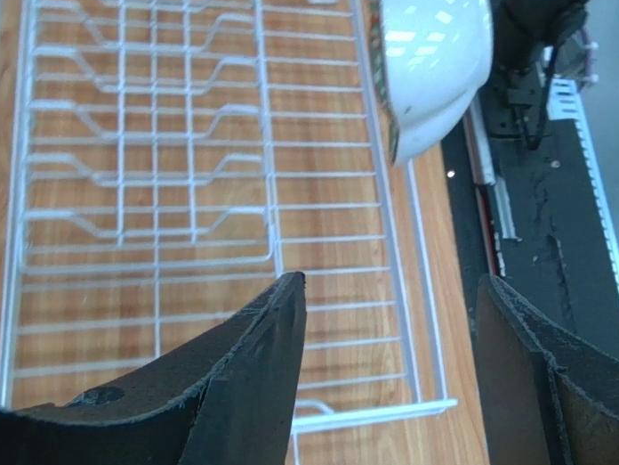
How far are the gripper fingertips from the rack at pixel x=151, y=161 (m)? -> approximately 0.375 m
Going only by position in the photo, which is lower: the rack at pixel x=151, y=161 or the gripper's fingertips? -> the gripper's fingertips
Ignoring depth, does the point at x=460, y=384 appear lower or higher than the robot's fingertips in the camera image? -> lower
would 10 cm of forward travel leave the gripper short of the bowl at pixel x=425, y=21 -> no
